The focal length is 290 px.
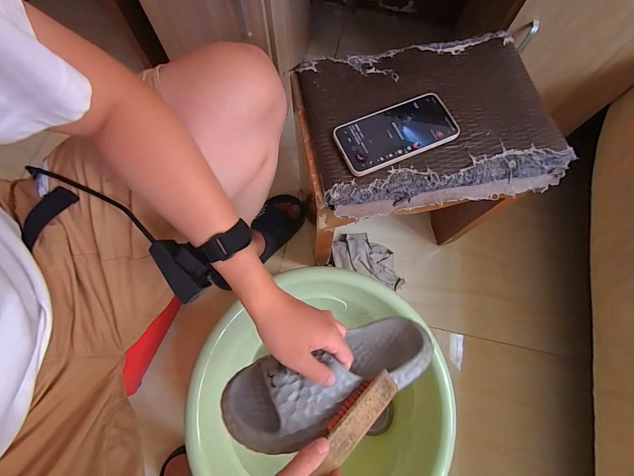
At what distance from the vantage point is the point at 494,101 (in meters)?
0.436

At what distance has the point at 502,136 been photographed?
0.416m

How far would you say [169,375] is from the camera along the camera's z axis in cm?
69.6

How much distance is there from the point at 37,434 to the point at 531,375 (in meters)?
0.920

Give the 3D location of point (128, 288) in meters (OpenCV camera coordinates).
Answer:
(-0.245, 0.065, 0.379)

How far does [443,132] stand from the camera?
406mm

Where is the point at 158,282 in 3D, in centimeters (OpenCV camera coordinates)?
(-21.7, 6.1, 40.1)

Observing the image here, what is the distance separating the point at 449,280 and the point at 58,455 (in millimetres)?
796

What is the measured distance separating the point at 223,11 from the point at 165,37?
20.1 cm

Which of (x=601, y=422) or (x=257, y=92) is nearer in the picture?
(x=257, y=92)

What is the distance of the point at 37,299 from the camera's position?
297 mm

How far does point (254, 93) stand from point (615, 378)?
2.560 feet

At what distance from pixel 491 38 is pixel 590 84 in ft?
1.041

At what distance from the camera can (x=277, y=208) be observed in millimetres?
802

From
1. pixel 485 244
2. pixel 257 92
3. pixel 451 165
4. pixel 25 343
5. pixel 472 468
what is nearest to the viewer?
pixel 25 343

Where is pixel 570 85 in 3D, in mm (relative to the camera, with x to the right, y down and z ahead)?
(549, -328, 632)

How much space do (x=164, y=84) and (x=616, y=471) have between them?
928mm

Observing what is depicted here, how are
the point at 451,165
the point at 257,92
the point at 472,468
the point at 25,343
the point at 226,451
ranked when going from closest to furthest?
1. the point at 25,343
2. the point at 257,92
3. the point at 451,165
4. the point at 226,451
5. the point at 472,468

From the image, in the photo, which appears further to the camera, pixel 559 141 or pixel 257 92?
pixel 559 141

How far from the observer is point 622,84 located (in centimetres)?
60.8

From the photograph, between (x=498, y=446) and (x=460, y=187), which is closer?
(x=460, y=187)

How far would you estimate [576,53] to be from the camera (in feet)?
1.878

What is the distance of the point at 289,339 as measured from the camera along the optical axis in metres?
0.307
